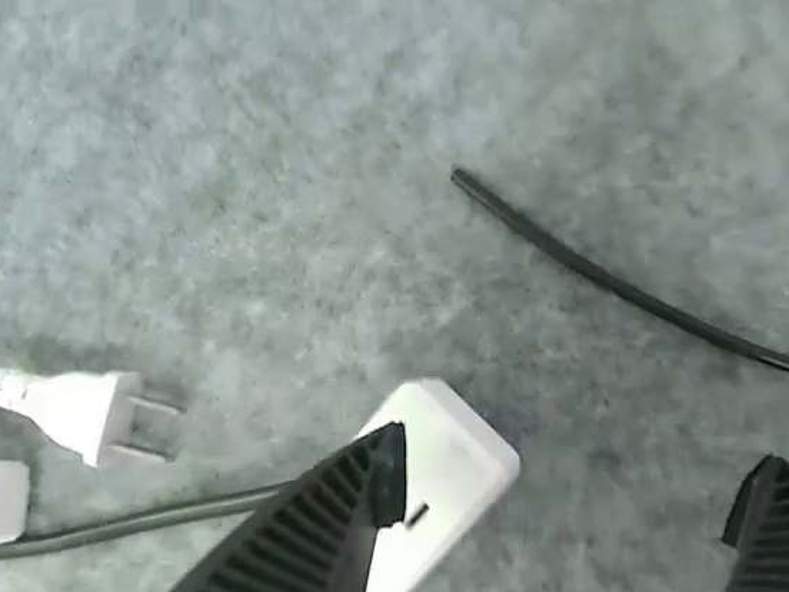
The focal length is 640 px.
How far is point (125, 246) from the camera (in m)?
0.179
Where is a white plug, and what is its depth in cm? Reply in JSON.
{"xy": [83, 408], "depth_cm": 16.2}
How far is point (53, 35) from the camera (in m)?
0.190
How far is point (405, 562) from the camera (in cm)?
13.6
